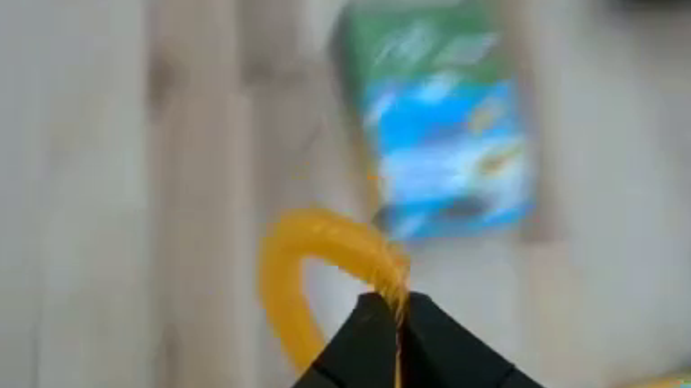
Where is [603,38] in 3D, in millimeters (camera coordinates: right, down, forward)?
(150, -90, 345)

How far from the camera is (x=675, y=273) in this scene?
0.316 m

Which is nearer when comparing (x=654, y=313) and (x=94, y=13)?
(x=94, y=13)

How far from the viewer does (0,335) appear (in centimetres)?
23.1

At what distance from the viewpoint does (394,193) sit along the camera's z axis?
0.858 ft

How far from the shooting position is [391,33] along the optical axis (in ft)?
0.920

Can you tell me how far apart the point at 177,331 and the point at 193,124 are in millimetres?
95

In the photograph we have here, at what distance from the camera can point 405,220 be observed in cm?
26.4

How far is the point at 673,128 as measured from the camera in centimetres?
34.1

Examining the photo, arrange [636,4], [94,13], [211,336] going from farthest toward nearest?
[636,4] > [94,13] > [211,336]

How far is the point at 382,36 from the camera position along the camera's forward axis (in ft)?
0.916

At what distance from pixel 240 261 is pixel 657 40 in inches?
11.02

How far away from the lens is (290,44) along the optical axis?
0.972 ft

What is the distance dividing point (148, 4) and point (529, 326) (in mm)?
244

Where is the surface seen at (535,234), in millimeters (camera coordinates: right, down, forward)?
(98, 21, 302)

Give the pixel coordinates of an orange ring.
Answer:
[312, 279]

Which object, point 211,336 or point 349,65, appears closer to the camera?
point 211,336

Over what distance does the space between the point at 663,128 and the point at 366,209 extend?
187mm
